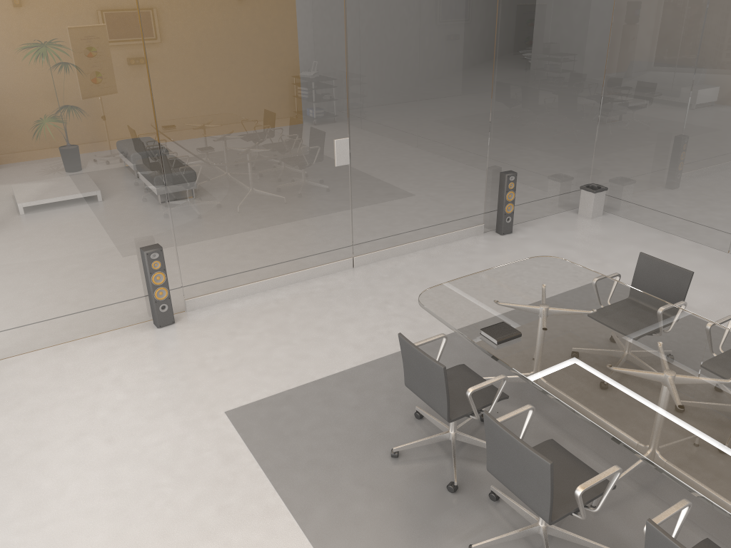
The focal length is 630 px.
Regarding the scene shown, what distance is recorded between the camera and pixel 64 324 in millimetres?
5102

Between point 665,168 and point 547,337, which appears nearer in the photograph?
point 547,337

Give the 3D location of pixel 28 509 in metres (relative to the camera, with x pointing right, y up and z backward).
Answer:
(-1.88, -1.31, -3.53)

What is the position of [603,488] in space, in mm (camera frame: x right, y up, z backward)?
(1130, -1018, -3004)

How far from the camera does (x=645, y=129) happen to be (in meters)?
7.04

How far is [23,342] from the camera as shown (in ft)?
16.4

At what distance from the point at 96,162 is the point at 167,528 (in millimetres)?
2795

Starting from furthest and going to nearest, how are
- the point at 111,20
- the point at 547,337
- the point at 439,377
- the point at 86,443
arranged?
1. the point at 111,20
2. the point at 86,443
3. the point at 547,337
4. the point at 439,377

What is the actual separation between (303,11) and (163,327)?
288 cm

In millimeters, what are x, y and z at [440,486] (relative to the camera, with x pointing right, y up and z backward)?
(430, -1217, -3616)

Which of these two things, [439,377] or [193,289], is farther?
[193,289]

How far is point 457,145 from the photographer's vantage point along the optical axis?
6.54 m

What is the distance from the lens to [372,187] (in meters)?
6.17

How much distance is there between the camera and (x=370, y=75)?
573cm

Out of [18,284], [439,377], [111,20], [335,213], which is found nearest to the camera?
[439,377]

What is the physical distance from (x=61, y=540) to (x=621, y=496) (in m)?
3.03

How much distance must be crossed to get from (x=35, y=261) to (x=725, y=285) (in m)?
5.96

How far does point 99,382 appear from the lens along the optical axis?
15.2ft

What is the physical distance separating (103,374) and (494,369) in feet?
9.56

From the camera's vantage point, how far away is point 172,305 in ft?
18.1

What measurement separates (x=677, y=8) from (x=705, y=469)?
540cm

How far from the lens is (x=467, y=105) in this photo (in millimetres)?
6425

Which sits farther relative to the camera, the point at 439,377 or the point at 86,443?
the point at 86,443
